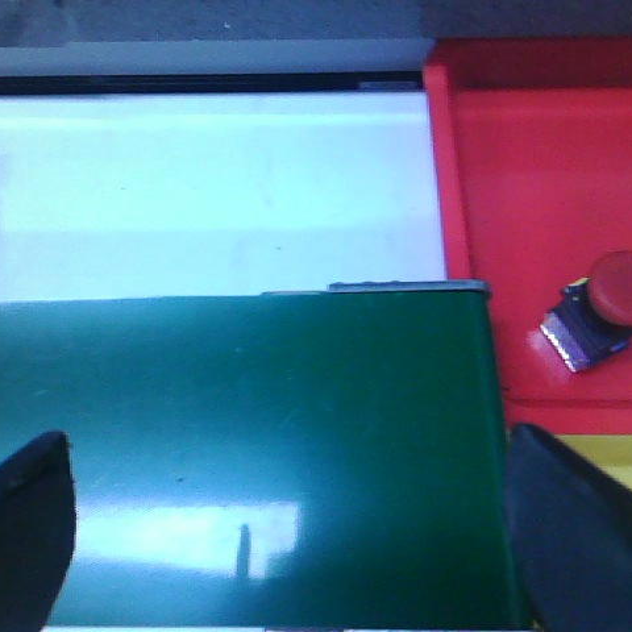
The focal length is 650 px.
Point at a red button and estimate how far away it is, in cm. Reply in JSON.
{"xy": [628, 289], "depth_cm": 30.5}
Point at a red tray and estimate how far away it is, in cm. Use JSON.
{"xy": [573, 144], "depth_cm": 42.7}
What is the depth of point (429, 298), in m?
0.315
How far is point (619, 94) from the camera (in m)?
0.437
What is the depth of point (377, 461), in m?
0.288
